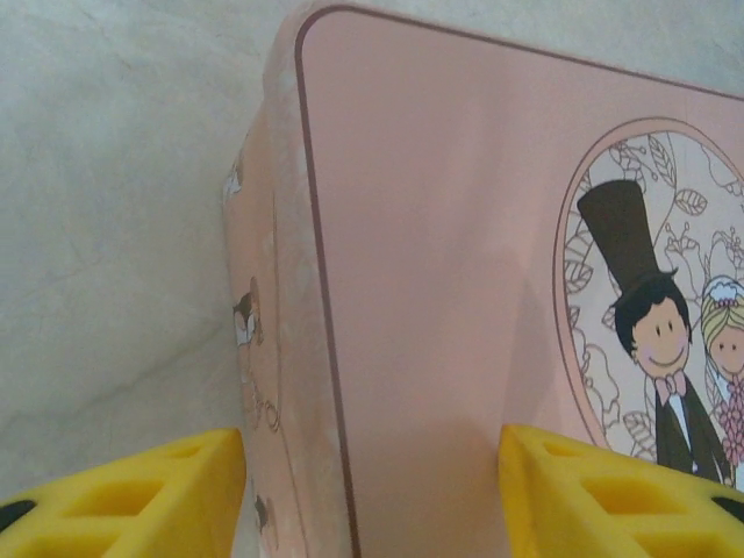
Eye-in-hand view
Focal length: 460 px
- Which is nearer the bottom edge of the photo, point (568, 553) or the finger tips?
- point (568, 553)
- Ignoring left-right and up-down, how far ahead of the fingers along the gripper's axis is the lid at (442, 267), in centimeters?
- ~2.8 cm
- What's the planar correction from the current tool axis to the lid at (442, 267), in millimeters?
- right: 17 mm, then up: 29 mm
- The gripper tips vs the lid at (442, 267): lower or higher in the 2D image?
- lower
